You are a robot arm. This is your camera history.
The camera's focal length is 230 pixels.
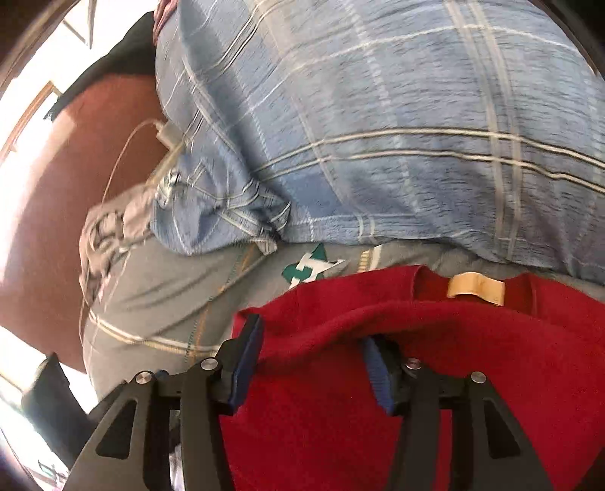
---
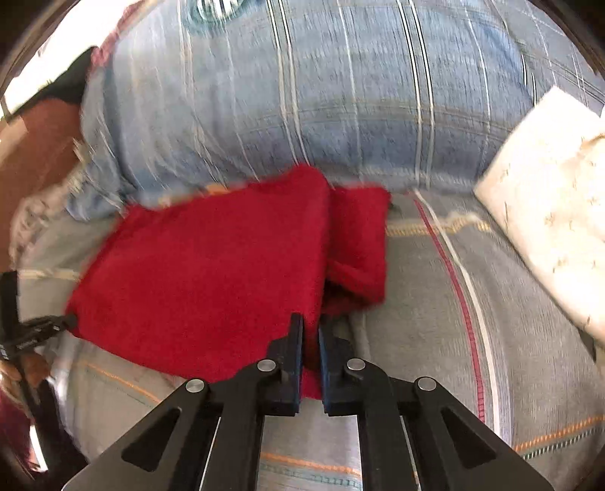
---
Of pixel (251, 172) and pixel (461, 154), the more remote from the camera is pixel (251, 172).
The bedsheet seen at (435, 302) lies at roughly 144 millimetres from the camera.
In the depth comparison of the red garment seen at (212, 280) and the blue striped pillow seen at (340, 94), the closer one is the red garment.
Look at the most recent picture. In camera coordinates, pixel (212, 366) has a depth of 124 millimetres.
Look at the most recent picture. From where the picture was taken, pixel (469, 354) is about 112 millimetres away.
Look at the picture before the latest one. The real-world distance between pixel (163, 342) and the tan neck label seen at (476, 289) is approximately 360 millimetres.
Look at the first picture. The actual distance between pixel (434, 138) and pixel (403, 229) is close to 100 millimetres.
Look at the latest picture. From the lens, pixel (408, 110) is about 197 millimetres away.
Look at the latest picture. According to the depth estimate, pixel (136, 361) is 148 millimetres from the camera.
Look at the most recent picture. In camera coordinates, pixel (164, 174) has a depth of 337 millimetres.
